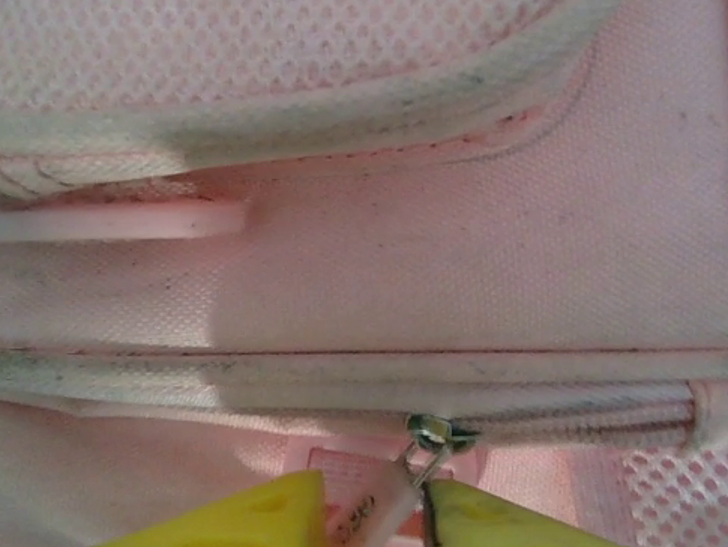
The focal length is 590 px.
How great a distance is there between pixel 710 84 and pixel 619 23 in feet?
0.054

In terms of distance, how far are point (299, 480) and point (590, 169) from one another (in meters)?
0.063

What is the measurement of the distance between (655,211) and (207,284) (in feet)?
0.218

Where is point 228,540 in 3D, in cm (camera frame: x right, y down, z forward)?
(-1.7, 3.3, 7.2)

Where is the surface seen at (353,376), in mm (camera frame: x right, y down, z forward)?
(-2, 16, 89)

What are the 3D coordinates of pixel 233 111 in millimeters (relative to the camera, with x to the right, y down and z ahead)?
(-17, -21, 77)

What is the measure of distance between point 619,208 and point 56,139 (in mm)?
78

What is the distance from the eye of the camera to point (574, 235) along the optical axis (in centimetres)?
8.2

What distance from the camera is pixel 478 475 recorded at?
0.314 feet

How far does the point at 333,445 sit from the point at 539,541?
38mm

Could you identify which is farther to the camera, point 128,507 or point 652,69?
point 128,507

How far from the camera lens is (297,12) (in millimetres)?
78

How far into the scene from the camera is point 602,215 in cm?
8.2

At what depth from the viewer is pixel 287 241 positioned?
9.1 cm

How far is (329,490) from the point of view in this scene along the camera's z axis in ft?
0.298

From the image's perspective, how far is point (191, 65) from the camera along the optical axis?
0.259 ft

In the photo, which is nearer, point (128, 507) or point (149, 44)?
point (149, 44)

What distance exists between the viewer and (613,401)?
0.082 m

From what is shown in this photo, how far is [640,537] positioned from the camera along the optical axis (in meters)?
0.094

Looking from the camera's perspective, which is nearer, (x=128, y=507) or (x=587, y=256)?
(x=587, y=256)
